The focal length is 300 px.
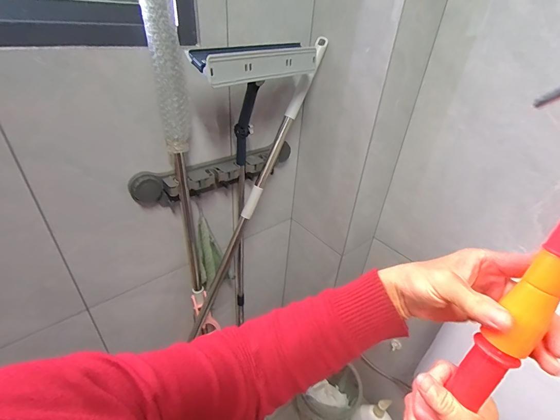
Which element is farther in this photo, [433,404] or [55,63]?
[55,63]

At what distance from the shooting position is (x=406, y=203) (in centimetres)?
82.9

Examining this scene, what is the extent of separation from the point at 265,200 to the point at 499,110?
63.5 cm

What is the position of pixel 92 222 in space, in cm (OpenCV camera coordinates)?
(-40.4, 2.6, 63.9)

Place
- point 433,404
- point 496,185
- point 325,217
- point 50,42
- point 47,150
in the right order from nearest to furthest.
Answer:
point 433,404 < point 50,42 < point 47,150 < point 496,185 < point 325,217

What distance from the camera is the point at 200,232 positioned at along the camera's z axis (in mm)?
789

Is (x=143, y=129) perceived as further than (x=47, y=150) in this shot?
Yes

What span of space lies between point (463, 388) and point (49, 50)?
0.68 meters

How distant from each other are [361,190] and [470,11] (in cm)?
44.6

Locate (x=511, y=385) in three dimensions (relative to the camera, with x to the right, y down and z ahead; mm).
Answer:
(560, 425, 718)

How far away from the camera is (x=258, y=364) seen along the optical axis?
12.05 inches

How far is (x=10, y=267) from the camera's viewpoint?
568 mm

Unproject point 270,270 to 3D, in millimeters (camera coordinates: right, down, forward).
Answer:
(-35, 232, 1137)

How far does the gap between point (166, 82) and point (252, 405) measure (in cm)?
53.7

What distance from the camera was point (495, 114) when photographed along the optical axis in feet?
2.09

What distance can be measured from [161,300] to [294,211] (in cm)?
51.2

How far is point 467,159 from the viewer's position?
696 mm

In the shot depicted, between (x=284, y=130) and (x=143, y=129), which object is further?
(x=284, y=130)

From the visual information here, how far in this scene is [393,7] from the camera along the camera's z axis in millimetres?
594

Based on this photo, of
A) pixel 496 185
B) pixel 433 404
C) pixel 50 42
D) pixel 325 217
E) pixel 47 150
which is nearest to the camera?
pixel 433 404

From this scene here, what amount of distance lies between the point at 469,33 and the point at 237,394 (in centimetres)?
80.2

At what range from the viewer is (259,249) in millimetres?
1060

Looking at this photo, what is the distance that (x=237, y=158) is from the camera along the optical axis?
2.418ft
